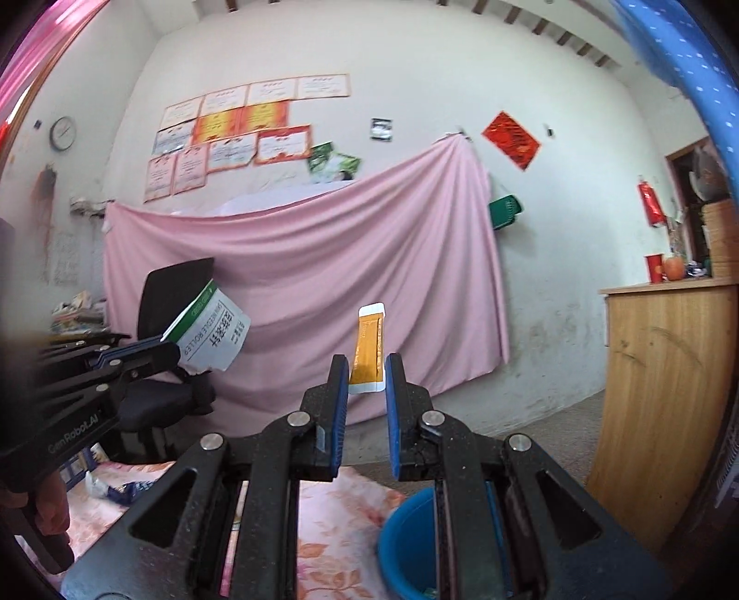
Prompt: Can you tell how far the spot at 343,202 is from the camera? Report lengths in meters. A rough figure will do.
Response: 1.14

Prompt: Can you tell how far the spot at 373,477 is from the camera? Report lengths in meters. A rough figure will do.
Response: 1.02

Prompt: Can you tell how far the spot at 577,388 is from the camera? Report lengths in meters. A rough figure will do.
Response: 1.25

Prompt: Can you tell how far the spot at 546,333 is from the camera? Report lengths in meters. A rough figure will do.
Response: 1.24

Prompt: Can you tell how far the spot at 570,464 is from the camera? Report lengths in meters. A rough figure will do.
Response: 0.77

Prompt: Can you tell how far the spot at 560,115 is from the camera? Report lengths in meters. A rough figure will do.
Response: 1.37

